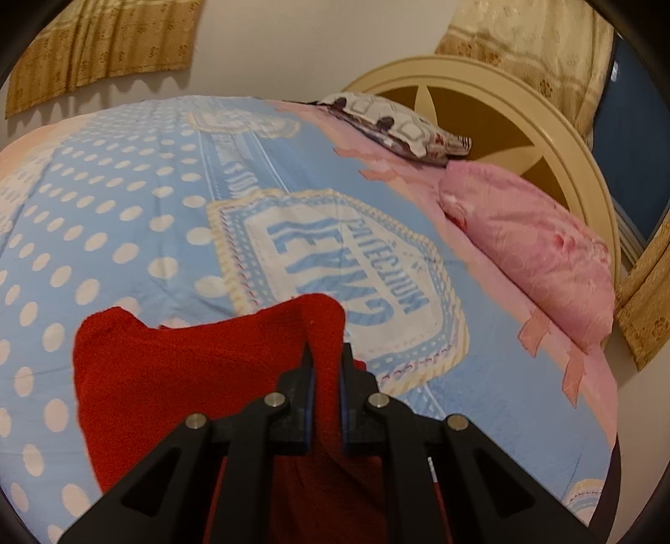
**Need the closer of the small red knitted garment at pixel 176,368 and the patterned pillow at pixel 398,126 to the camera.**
the small red knitted garment

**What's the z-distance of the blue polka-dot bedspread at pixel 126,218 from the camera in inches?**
9.1 in

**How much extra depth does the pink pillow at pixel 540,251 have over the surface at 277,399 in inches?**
12.2 in

